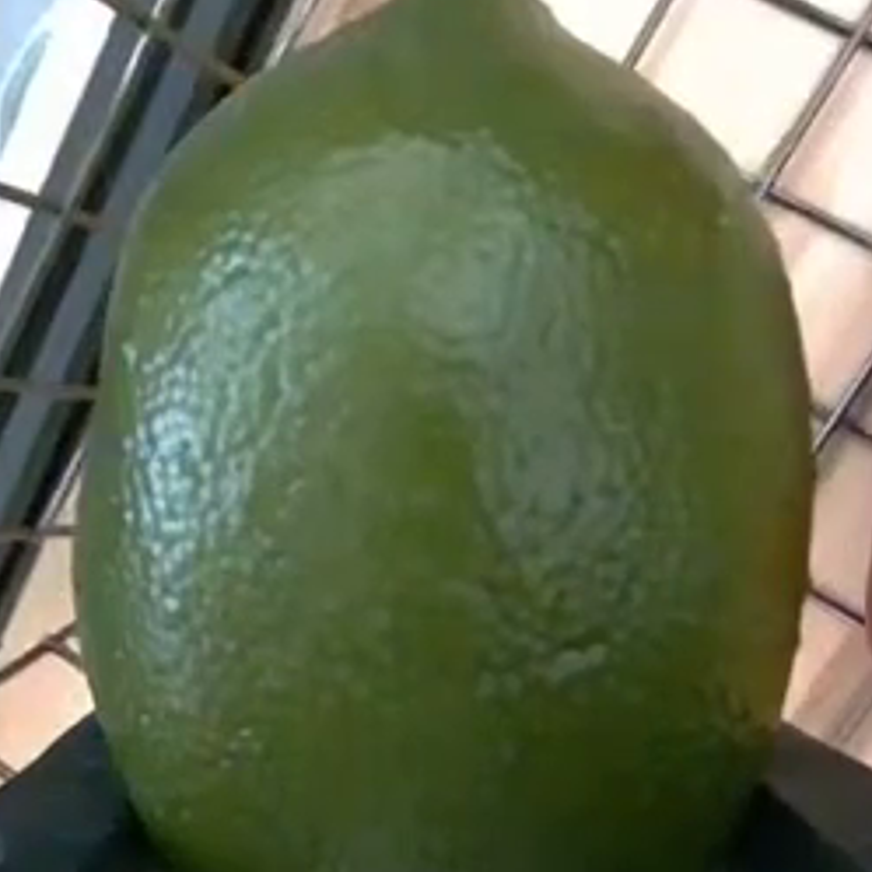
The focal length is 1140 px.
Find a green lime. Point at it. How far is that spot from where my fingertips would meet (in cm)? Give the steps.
Where the fingertips would meet: pixel (419, 713), depth ~ 11.0 cm
Green lime: pixel (446, 488), depth ~ 6.5 cm
Forward = object depth - fingertip depth = 6.5 - 11.0 = -4.5 cm
Right of the fingertips ~ -0.3 cm
Down from the fingertips ~ -2.1 cm
Straight-line distance = sqrt(forward**2 + right**2 + down**2) = sqrt((-4.5)**2 + (-0.3)**2 + (-2.1)**2) = 5.0 cm
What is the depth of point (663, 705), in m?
0.069
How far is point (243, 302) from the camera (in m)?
0.068
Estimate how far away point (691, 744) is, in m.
0.070
